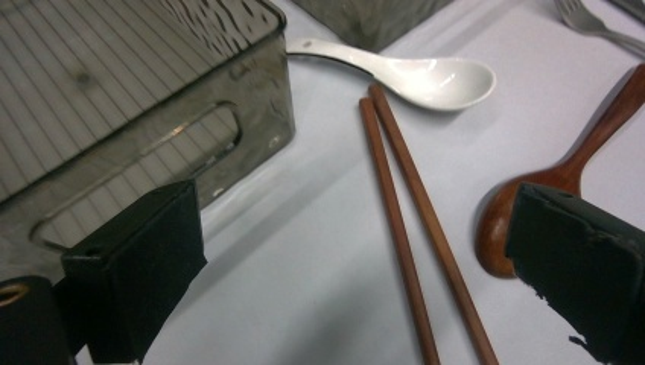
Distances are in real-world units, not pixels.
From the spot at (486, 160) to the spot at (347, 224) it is 8.9 centimeters.
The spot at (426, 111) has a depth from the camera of 20.2 centimeters.
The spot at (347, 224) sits 17.1 centimeters from the camera.
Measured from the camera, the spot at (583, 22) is 23.3 centimeters away.
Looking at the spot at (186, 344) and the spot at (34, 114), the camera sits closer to the spot at (186, 344).
